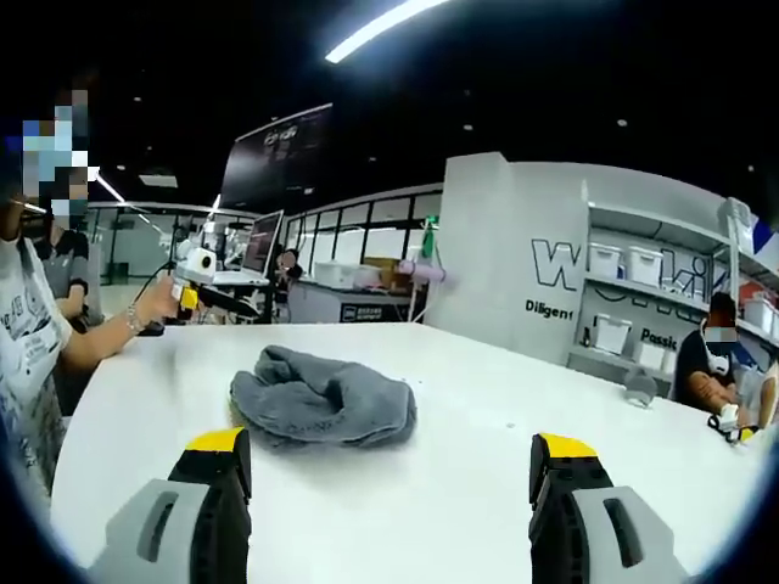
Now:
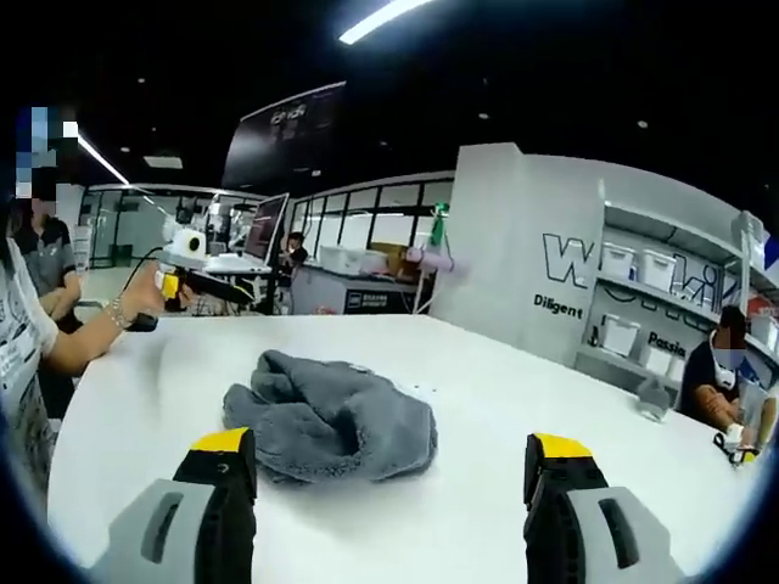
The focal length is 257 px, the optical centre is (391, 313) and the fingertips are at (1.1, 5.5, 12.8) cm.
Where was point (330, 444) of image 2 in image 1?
[321, 409]
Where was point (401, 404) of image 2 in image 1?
[384, 383]
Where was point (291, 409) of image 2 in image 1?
[289, 386]
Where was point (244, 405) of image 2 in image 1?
[248, 386]
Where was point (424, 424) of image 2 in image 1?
[402, 396]
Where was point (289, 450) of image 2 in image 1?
[285, 416]
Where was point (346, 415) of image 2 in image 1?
[334, 384]
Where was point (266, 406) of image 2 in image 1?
[267, 386]
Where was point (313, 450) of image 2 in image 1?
[306, 414]
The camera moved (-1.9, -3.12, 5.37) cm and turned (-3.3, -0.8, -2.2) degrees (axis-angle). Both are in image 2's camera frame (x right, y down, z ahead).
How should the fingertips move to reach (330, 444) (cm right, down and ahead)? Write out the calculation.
Same point in image 1: (321, 409)
Lens distortion: too large to triangulate
Estimated depth: about 19.5 cm
Right of the camera: about -5.2 cm
Down from the camera: about 11.3 cm
Offset = (right, down, depth) - fingertips = (-5.2, 11.3, 19.5) - (1.1, 5.5, 12.8) = (-6.3, 5.8, 6.7) cm
Would closing now pinch that exact spot? no
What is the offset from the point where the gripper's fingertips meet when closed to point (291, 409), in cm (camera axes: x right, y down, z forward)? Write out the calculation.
Same point in image 1: (289, 386)
Lens distortion: too large to triangulate
Estimated depth: about 22.7 cm
Right of the camera: about -9.8 cm
Down from the camera: about 9.5 cm
Offset = (right, down, depth) - fingertips = (-9.8, 9.5, 22.7) - (1.1, 5.5, 12.8) = (-10.9, 4.0, 9.9) cm
Would closing now pinch that exact spot? no
